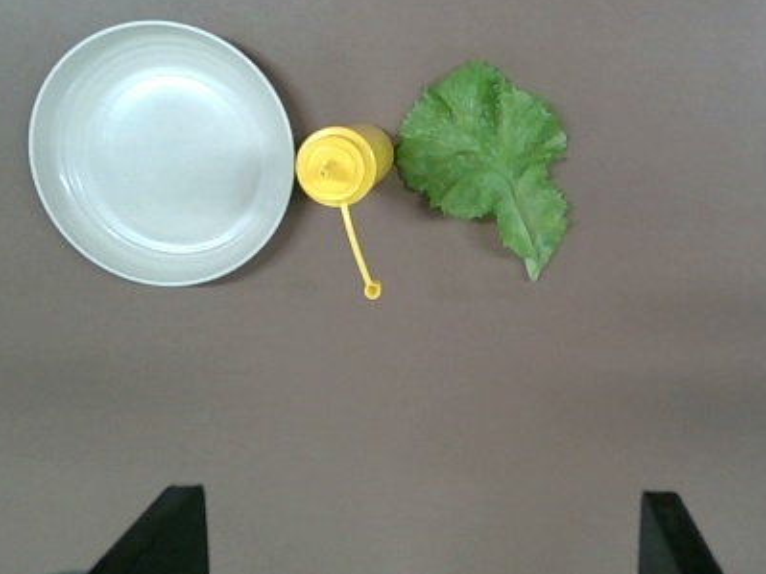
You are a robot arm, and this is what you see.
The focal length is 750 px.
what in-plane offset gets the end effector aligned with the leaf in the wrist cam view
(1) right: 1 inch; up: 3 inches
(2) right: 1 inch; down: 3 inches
(1) right: 1 inch; up: 3 inches
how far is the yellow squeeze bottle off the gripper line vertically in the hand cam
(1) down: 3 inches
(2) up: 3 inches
(2) up: 3 inches
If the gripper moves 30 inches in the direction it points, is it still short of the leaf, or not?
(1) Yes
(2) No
(2) No
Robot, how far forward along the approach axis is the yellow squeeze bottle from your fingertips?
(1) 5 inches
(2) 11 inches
(2) 11 inches
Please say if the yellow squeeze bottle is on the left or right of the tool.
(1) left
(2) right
(1) left
